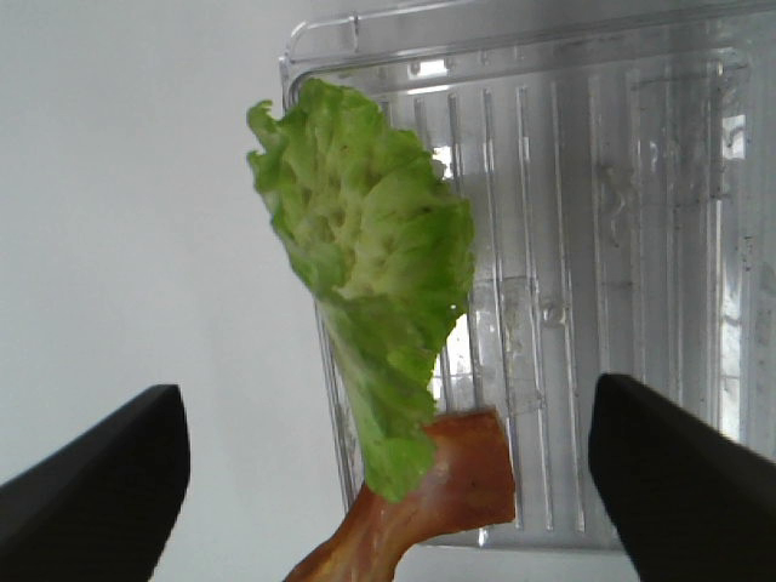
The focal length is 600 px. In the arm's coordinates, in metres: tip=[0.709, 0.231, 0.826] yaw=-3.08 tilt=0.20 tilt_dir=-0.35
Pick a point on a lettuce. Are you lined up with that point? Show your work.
Lettuce: pixel (376, 233)
Where the gripper would land: (393, 396)
Offset right in the picture ≈ -0.015 m
Offset up in the picture ≈ 0.021 m
Picture right, in the arm's axes = (cos(yaw), sin(yaw)) = (cos(-3.08), sin(-3.08)) = (-0.998, -0.062)
Picture up, in the arm's axes = (-sin(yaw), cos(yaw)) = (0.062, -0.998)
Move = offset right × picture right + offset up × picture up = -0.015 × (-0.998, -0.062) + 0.021 × (0.062, -0.998) = (0.016, -0.020) m
Goal = tip + move = (0.709, 0.231) + (0.016, -0.020) = (0.725, 0.211) m
Length of the move = √(0.016² + (-0.020)²) = 0.026 m
Lined up (within 0.02 m)? 0.026 ≥ 0.02, so no
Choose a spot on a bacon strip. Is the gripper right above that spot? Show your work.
Bacon strip: pixel (467, 491)
Where the gripper would land: (393, 396)
Offset right in the picture ≈ 0.018 m
Offset up in the picture ≈ -0.076 m
Picture right, in the arm's axes = (cos(yaw), sin(yaw)) = (cos(-3.08), sin(-3.08)) = (-0.998, -0.062)
Picture up, in the arm's axes = (-sin(yaw), cos(yaw)) = (0.062, -0.998)
Move = offset right × picture right + offset up × picture up = 0.018 × (-0.998, -0.062) + (-0.076) × (0.062, -0.998) = (-0.023, 0.075) m
Goal = tip + move = (0.709, 0.231) + (-0.023, 0.075) = (0.686, 0.306) m
Length of the move = √((-0.023)² + 0.075²) = 0.078 m
Lined up (within 0.02 m)? 0.078 ≥ 0.02, so no
